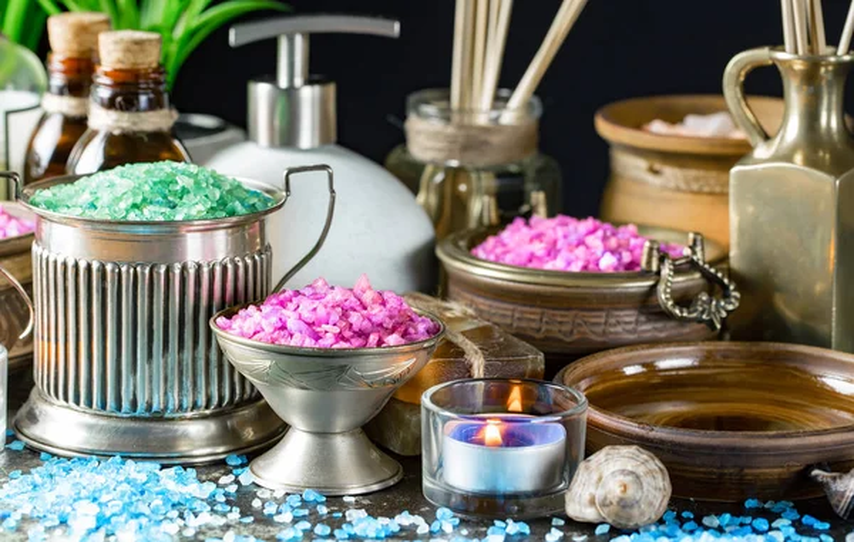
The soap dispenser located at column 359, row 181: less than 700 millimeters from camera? no
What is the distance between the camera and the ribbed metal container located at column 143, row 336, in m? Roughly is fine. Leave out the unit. 0.83
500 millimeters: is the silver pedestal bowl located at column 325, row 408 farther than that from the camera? yes
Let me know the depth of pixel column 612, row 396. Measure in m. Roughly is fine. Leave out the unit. 0.86
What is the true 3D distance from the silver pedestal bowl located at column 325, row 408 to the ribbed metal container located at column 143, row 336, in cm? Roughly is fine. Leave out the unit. 7
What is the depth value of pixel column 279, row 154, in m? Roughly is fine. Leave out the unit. 0.93
